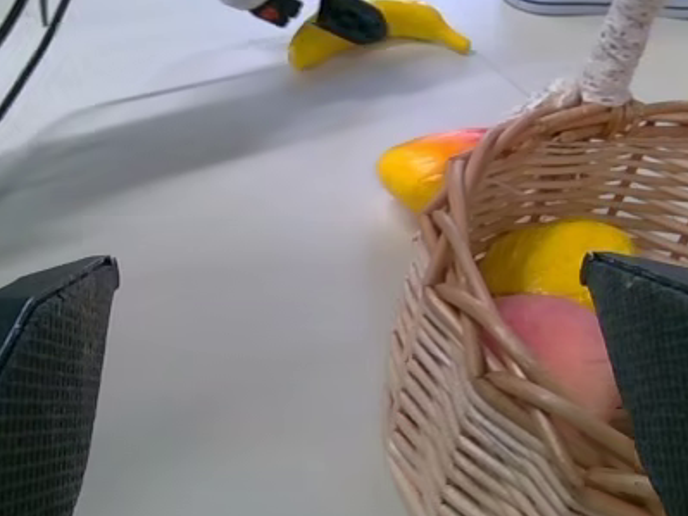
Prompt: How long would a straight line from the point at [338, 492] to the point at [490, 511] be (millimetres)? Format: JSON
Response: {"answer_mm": 64}

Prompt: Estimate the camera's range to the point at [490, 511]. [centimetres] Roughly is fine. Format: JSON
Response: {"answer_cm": 19}

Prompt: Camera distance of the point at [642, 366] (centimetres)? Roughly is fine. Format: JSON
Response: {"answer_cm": 9}

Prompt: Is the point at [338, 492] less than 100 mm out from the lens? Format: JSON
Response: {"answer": false}

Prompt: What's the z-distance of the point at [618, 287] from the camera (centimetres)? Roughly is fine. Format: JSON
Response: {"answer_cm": 10}

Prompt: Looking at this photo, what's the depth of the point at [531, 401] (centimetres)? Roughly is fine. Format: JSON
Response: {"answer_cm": 16}

